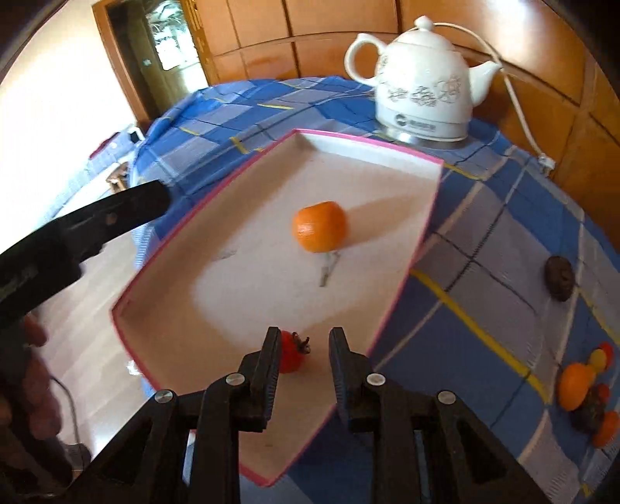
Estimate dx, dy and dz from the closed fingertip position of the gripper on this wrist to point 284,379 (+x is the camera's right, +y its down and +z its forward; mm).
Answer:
(-14, 31, 8)

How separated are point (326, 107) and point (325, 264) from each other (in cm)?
32.3

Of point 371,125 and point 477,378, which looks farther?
point 371,125

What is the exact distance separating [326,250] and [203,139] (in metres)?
0.396

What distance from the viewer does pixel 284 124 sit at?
0.326 metres

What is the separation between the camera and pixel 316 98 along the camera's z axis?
42.3 centimetres

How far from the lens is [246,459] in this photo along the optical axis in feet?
0.357

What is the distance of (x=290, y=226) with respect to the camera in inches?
8.11

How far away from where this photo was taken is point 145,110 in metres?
1.548

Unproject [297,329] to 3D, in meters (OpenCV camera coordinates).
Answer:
(-0.005, 0.039, 0.154)

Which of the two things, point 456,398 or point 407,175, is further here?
point 407,175

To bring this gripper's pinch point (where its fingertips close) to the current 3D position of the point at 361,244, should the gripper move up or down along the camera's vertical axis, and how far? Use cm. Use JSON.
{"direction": "up", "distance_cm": 5.7}

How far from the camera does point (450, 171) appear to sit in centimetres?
22.1

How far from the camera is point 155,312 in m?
0.176

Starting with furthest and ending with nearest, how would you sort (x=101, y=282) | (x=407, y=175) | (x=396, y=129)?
(x=101, y=282) > (x=396, y=129) > (x=407, y=175)

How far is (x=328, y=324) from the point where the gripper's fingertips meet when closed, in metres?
0.027

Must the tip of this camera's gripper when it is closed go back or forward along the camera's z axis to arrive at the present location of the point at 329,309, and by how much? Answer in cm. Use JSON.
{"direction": "forward", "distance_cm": 2.9}

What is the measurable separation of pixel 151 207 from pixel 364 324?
140 mm

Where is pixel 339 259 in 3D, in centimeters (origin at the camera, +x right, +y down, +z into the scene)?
(2.6, -0.9, 18.0)

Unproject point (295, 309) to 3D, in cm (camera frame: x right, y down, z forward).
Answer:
(-0.6, 2.7, 16.2)

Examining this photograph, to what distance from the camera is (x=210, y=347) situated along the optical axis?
0.155 m

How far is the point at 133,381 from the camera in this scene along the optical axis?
0.682 meters

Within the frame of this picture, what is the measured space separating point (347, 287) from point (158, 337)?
0.155m

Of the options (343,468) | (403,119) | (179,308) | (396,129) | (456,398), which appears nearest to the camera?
(456,398)

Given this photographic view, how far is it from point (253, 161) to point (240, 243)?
101mm

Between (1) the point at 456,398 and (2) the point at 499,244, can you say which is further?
(2) the point at 499,244

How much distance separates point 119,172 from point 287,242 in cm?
194.2
